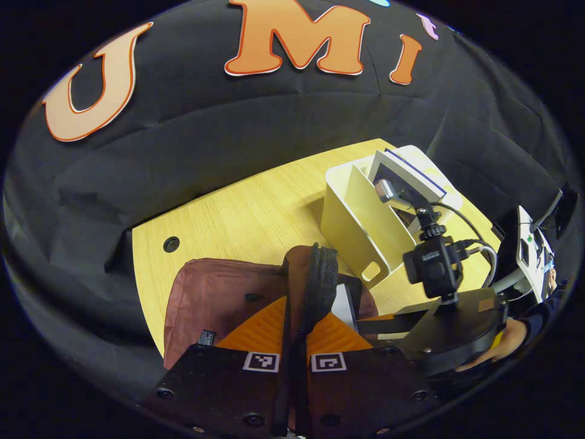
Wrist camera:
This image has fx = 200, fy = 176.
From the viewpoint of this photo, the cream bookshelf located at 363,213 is 45 cm away.
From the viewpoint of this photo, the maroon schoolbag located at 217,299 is 30 cm away.
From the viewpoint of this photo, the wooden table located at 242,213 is 54 cm away.
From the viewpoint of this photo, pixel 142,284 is 39 cm away.
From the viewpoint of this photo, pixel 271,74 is 30 cm away.
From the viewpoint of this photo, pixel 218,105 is 32 cm away.
